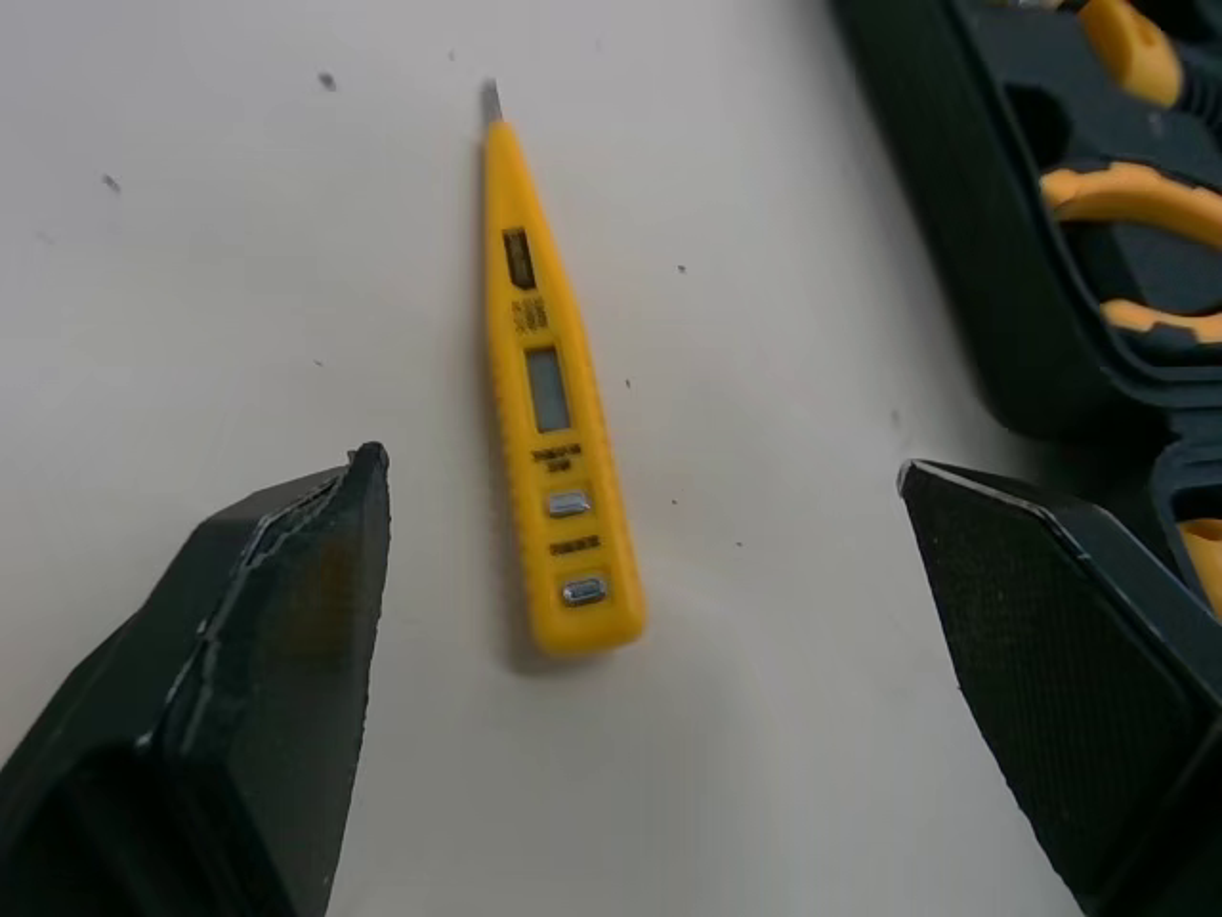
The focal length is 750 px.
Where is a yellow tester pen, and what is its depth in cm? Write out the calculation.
Pixel: (579, 568)
Edges: (493, 376), (591, 359)
Apparent span = sqrt((591 - 493)^2 + (376 - 359)^2) = 99 px
Physical span: about 1.7 cm
Distance = focal length * physical span / apparent span = 750 * 1.7 / 99 = 12.9 cm
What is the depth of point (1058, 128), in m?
0.179
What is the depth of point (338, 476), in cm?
8.7
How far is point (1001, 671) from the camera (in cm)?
7.8
